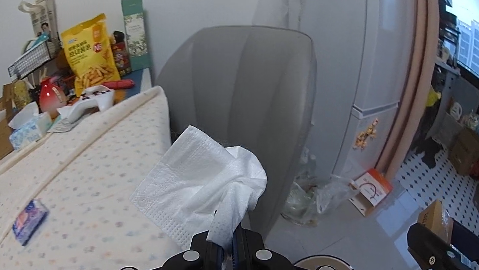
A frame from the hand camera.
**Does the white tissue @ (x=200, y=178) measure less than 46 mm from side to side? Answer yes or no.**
No.

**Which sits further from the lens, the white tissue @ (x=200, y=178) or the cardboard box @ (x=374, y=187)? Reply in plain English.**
The farther one is the cardboard box.

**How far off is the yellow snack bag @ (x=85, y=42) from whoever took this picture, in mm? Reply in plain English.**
503 mm, roughly.

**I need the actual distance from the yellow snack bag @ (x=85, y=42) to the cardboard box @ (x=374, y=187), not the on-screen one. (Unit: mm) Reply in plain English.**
About 1558 mm apart.

